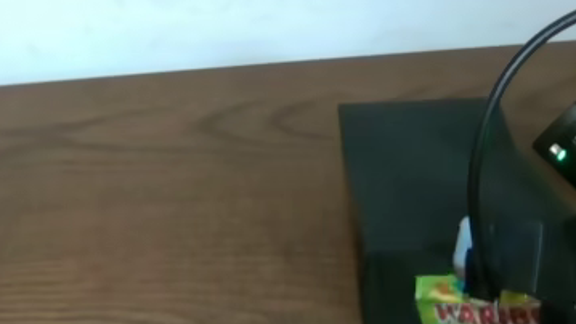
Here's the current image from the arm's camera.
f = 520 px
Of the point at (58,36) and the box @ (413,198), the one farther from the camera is the point at (58,36).
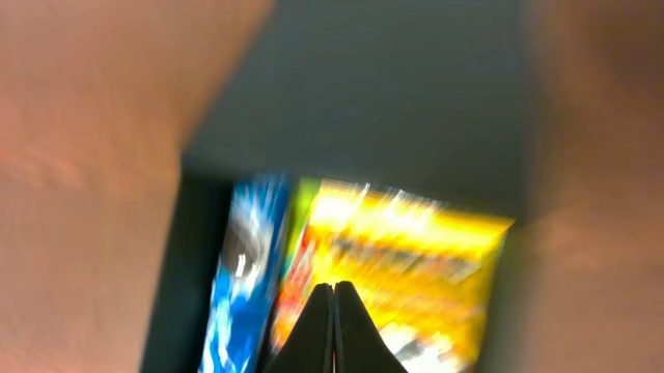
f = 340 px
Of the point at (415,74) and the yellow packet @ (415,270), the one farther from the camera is the point at (415,74).
